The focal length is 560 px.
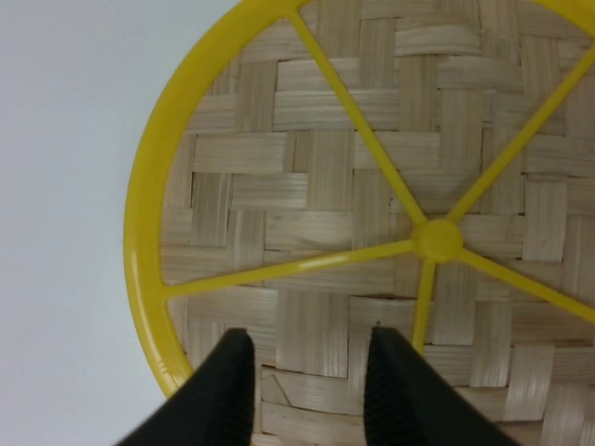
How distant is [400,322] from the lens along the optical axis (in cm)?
18.8

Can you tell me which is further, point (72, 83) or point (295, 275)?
point (72, 83)

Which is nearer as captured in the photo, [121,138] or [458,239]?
[458,239]

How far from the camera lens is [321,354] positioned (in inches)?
7.52

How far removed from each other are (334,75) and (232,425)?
0.464ft

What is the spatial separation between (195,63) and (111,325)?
0.356ft

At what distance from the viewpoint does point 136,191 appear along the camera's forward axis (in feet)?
0.679

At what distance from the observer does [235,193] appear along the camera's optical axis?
20.1 centimetres

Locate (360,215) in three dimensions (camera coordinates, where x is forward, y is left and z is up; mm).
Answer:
(191, -21, 2)

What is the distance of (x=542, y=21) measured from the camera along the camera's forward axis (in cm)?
20.5

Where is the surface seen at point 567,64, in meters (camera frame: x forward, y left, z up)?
(0.201, -0.096, 0.057)

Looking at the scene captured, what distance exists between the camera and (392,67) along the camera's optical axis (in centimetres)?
19.9

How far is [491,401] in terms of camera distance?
18.9 cm

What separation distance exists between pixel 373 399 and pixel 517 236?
107 millimetres

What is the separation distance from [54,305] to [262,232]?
9.5 cm

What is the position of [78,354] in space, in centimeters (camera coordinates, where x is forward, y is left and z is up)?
(22.5, 8.8, -5.3)

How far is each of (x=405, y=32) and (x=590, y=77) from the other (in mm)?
68

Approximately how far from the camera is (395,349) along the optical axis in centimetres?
10.2

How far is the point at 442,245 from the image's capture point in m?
0.174

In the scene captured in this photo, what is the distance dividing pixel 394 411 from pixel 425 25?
0.153m
